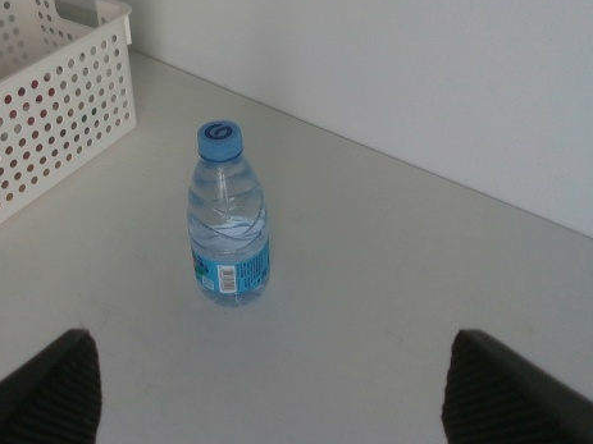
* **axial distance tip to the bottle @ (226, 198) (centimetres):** 29.9
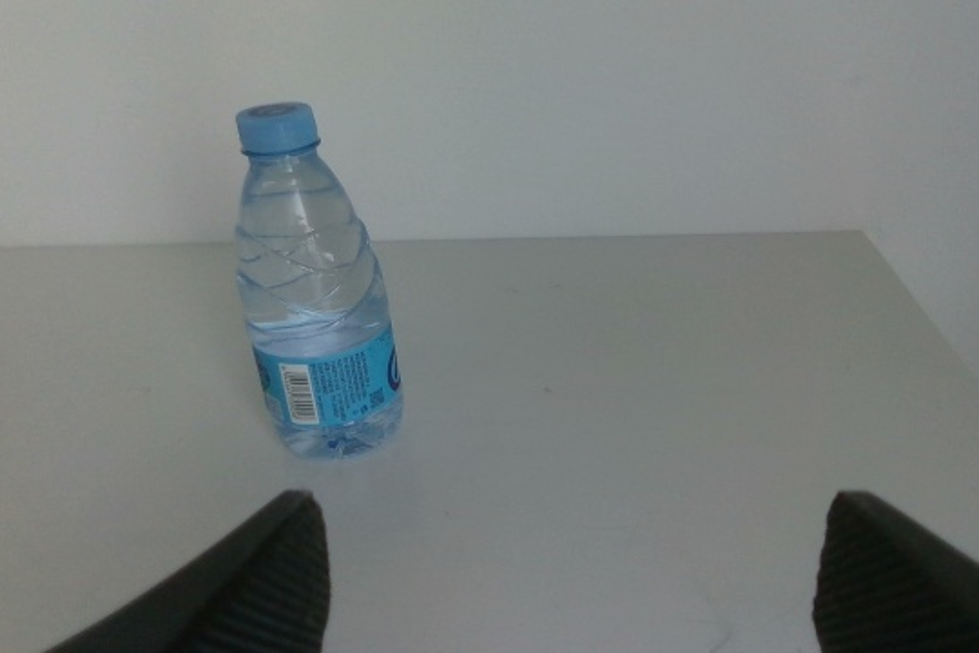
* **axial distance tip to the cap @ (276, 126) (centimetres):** 24.0
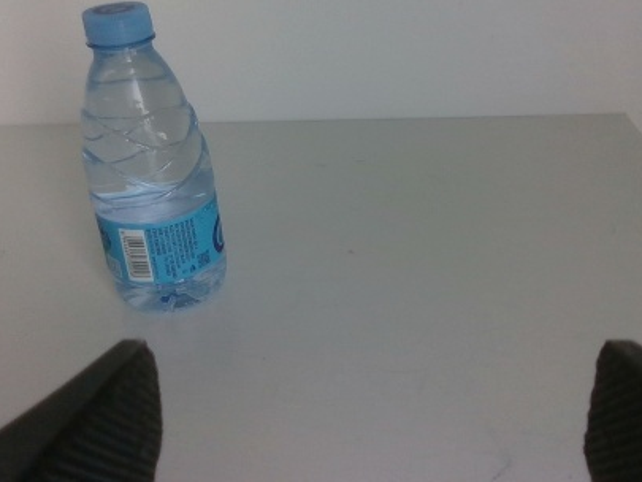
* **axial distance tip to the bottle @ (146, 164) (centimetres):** 24.6
